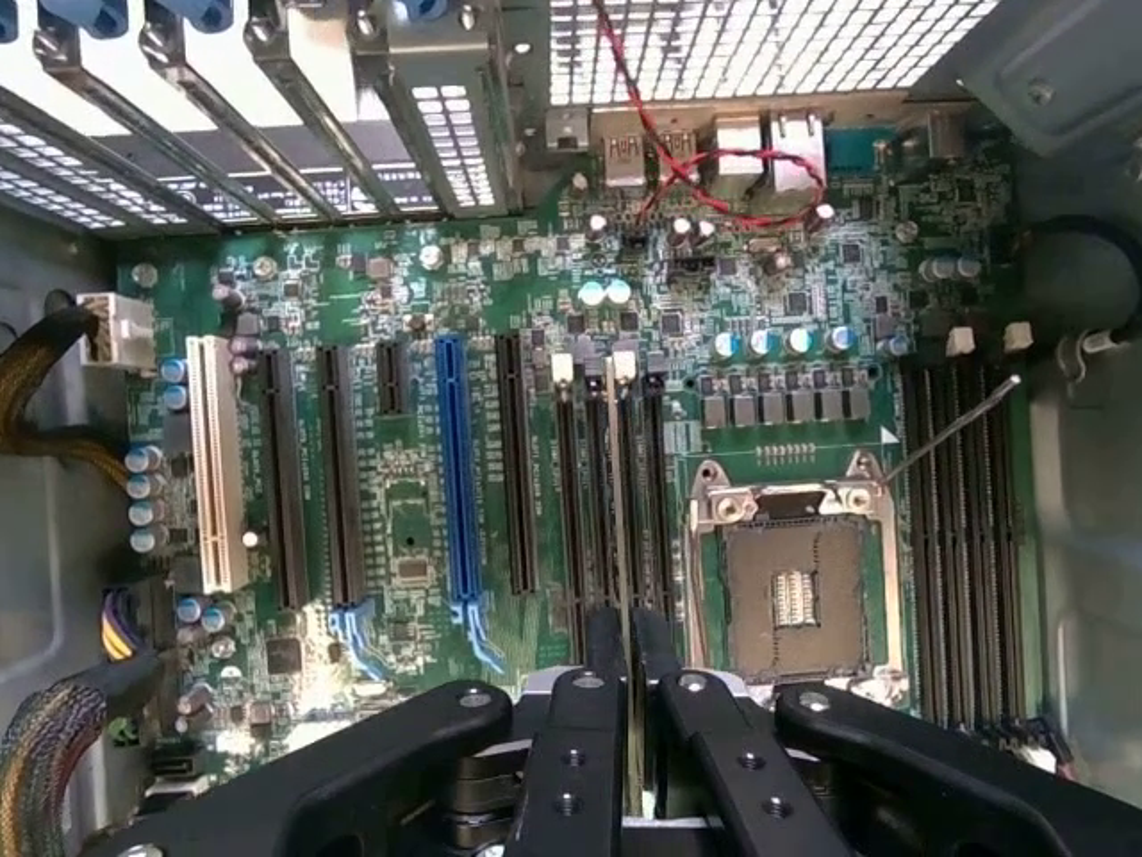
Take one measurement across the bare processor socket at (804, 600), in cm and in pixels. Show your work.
Physical span ≈ 4.8 cm
Edge pixels: (730, 603), (862, 598)
Span in the image = √((862 - 730)² + (603 - 598)²) = 132 px
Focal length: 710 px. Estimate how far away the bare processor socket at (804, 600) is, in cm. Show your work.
Distance from the camera = focal length · physical span / span in the image = 710 · 4.8 / 132 = 25.8 cm
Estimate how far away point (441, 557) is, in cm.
25.1
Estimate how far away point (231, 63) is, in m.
0.14
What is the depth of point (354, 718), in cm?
24.9
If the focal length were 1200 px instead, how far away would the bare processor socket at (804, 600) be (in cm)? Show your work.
Distance from the camera = focal length · physical span / span in the image = 1200 · 4.8 / 132 = 43.6 cm
